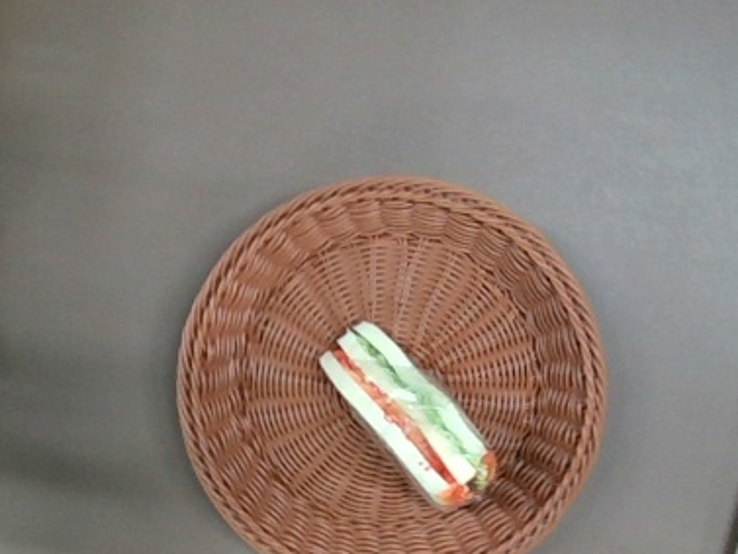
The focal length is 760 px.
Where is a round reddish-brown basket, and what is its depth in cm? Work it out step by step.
Position in the image: (427, 259)
Edge pixels: (179, 386), (603, 386)
Size in pixels = 603 - 179 = 424 px
True size ≈ 29.0 cm
Depth = focal length * true size / size in pixels = 760 * 29.0 / 424 = 52.0 cm
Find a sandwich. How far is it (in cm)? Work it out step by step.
Position in the image: (392, 396)
Edge pixels: (380, 440), (442, 388)
Size in pixels = sqrt((442 - 380)^2 + (440 - 388)^2) = 81 px
True size ≈ 5.1 cm
Depth = focal length * true size / size in pixels = 760 * 5.1 / 81 = 47.9 cm
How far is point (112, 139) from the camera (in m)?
0.563
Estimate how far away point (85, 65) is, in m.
0.556
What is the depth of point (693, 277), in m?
0.543
